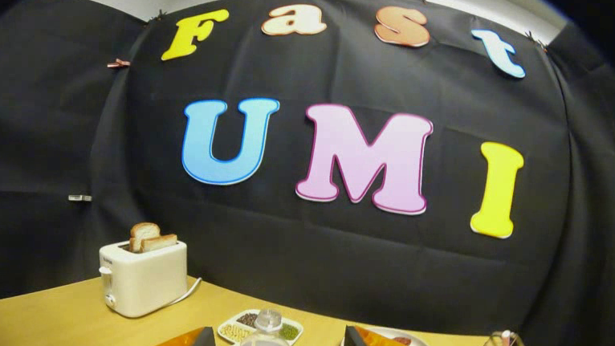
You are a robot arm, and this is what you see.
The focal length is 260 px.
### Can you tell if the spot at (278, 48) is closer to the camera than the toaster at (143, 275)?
nope

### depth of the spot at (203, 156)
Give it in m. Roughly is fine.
It's roughly 0.81 metres from the lens.

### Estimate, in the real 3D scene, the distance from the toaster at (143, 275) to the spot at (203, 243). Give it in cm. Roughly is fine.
roughly 32 centimetres

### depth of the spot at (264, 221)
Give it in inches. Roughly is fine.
It's about 29 inches away.

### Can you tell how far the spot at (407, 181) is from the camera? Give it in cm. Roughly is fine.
Maybe 66 centimetres.

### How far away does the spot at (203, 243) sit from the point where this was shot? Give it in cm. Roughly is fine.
About 76 centimetres.

